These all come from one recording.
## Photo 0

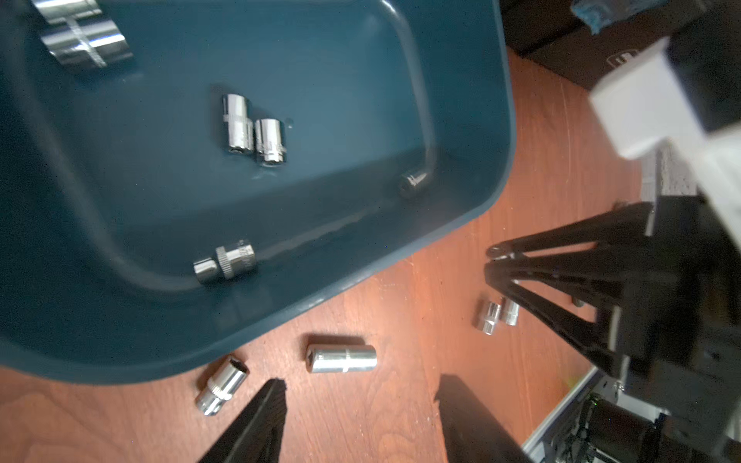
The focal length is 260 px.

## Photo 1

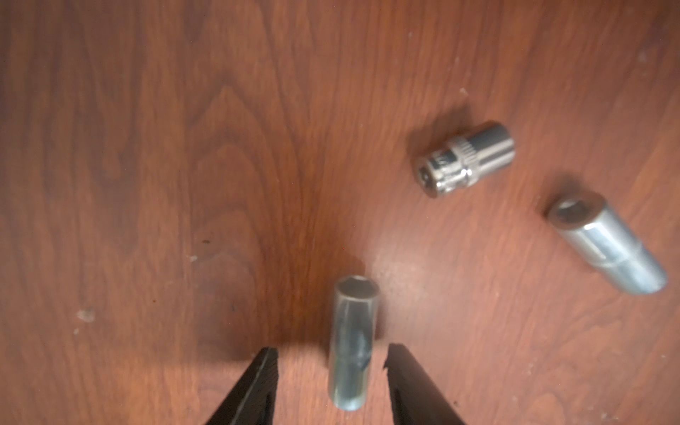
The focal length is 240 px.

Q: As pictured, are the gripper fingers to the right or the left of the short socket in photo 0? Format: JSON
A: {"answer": "right"}
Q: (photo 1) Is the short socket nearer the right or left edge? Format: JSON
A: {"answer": "right"}
